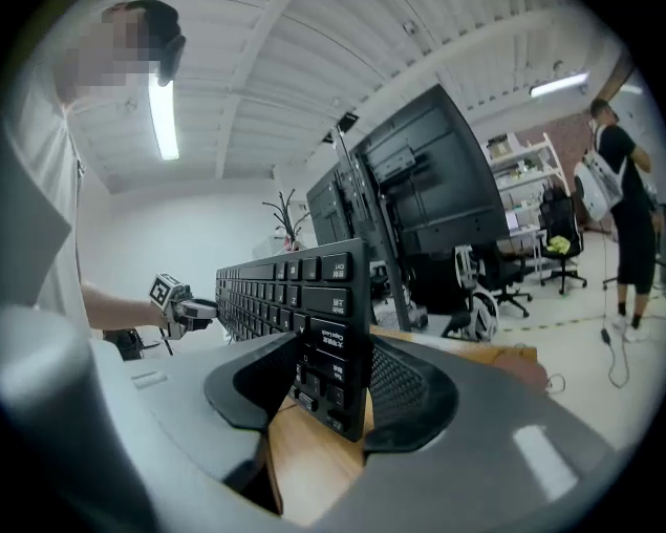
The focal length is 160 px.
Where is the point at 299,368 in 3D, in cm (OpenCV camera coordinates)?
(-2.4, 7.3, 10.1)

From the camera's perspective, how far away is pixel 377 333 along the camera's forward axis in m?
0.596

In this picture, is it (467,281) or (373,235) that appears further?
(467,281)

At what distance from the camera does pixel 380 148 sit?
0.645 metres

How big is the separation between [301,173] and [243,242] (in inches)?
65.48

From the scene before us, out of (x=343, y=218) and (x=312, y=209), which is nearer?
(x=343, y=218)

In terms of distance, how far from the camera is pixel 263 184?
233.7 centimetres

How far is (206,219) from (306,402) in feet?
8.168

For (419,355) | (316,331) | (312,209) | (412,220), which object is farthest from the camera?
(312,209)

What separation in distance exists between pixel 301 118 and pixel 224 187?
1477 mm

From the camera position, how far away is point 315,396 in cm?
9.1

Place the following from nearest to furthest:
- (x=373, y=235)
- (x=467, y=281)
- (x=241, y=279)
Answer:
(x=241, y=279) → (x=373, y=235) → (x=467, y=281)

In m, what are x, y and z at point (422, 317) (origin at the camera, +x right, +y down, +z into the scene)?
(0.451, 0.259, 0.720)

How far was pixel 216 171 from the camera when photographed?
1.738 metres

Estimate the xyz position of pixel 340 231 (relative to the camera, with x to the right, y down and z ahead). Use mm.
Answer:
(49, -234, 1029)

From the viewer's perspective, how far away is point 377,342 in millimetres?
80

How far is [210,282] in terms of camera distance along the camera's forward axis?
1702 millimetres

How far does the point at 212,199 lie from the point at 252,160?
885mm

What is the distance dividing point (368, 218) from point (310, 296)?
69.7cm

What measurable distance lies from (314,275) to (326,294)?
0.58 inches

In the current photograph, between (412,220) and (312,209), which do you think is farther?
(312,209)

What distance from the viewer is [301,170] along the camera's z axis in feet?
8.693

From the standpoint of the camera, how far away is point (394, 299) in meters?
0.662
